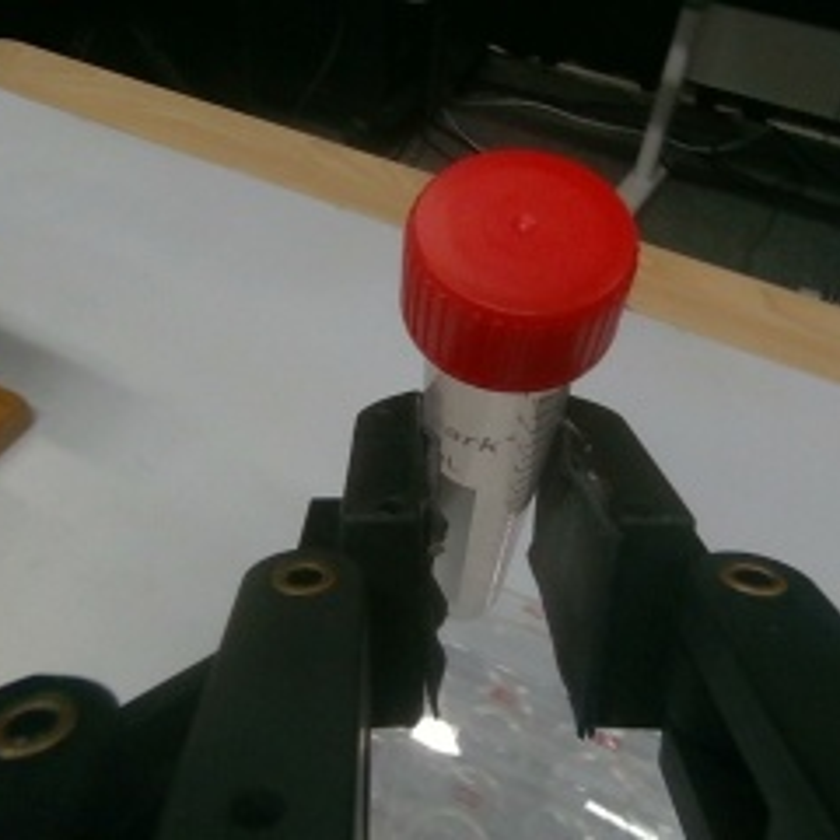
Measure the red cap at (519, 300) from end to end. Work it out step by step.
Physical span ≈ 1.8 cm
Edge pixels: (519, 152), (519, 390)
Span in the image = 390 - 152 = 238 px
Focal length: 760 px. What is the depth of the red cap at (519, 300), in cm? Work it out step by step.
Depth = focal length * physical span / span in the image = 760 * 1.8 / 238 = 5.7 cm
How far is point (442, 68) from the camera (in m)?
1.687
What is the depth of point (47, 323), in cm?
35.8
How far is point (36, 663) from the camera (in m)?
0.245
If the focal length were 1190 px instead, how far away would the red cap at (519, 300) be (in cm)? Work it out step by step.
Depth = focal length * physical span / span in the image = 1190 * 1.8 / 238 = 9.0 cm
